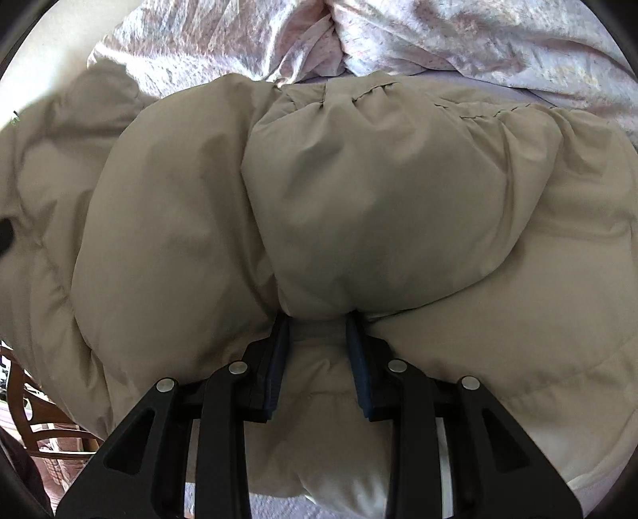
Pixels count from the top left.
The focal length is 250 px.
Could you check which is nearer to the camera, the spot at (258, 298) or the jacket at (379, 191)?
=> jacket at (379, 191)
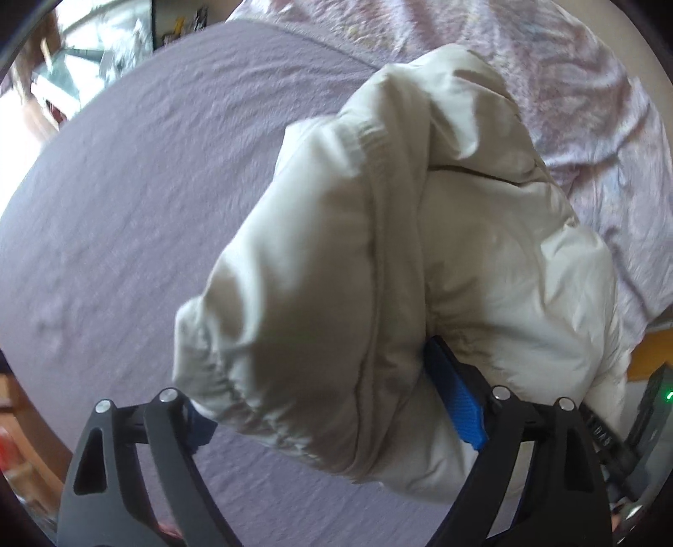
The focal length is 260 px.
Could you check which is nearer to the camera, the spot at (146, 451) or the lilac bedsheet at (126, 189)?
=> spot at (146, 451)
